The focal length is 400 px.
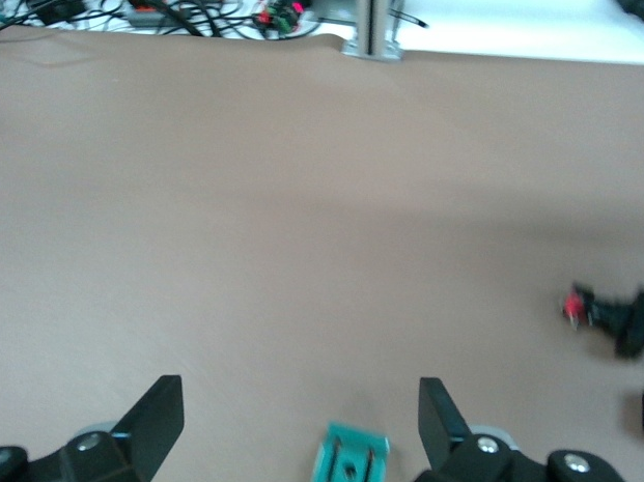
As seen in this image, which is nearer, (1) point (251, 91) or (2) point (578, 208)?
(2) point (578, 208)

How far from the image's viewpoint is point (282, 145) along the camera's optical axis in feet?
1.585

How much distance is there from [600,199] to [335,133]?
0.296 meters

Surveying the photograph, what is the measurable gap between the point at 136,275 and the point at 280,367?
17.3 centimetres

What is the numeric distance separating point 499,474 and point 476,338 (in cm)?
25.5

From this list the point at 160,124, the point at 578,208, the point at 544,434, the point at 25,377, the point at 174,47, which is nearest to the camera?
the point at 544,434

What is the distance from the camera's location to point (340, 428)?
0.263m

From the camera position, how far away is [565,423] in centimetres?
28.9

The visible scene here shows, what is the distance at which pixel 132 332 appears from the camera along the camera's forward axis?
0.355 metres

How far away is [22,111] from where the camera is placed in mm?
557

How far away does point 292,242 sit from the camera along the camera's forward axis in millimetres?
400

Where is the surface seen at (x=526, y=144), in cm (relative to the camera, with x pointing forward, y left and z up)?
(46.0, -23.5, 11.1)

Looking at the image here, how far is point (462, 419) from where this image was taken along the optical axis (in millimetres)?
118

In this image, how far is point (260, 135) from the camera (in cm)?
49.5

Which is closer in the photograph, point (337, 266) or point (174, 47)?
point (337, 266)

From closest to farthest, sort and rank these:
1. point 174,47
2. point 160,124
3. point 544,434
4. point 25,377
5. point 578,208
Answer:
point 544,434 < point 25,377 < point 578,208 < point 160,124 < point 174,47

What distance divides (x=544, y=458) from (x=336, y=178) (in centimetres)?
31.3

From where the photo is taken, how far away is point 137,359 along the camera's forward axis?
340 mm

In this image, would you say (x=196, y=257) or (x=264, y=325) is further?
(x=196, y=257)

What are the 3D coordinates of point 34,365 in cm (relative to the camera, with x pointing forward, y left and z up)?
(34.2, 24.7, -10.7)

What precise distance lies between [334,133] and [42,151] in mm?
367

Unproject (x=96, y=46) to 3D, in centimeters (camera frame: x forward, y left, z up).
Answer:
(64.6, 36.0, 31.2)

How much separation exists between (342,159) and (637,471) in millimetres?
371
